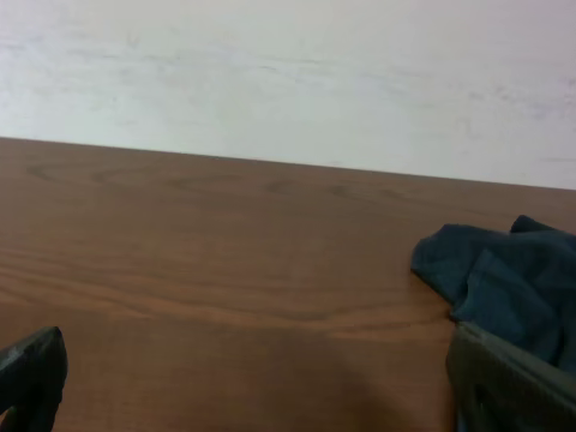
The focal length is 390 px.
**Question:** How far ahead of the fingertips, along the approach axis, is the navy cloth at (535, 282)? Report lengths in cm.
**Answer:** Approximately 21.7 centimeters

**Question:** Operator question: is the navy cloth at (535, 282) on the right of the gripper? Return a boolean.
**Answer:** True

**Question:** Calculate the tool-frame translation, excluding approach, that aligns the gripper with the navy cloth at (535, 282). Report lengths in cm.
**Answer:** Right by 25.0 centimeters; down by 12.7 centimeters

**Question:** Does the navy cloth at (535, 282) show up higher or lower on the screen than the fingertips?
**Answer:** Higher

